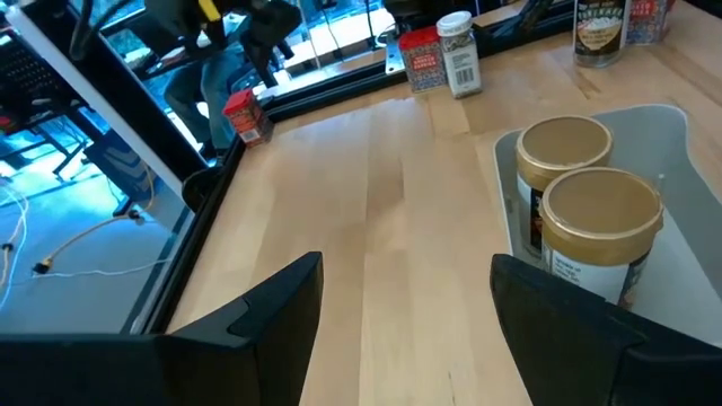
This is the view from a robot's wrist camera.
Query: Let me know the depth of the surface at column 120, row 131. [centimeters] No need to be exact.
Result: About 119 centimeters.
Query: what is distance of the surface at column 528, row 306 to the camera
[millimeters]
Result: About 84 millimeters.
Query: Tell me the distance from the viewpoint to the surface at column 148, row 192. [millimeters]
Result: About 2611 millimeters.
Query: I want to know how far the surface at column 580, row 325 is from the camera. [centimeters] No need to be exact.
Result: About 7 centimeters.
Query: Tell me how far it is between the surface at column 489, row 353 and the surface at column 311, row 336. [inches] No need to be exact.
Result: About 9 inches.
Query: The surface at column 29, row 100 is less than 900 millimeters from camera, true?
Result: Nope.
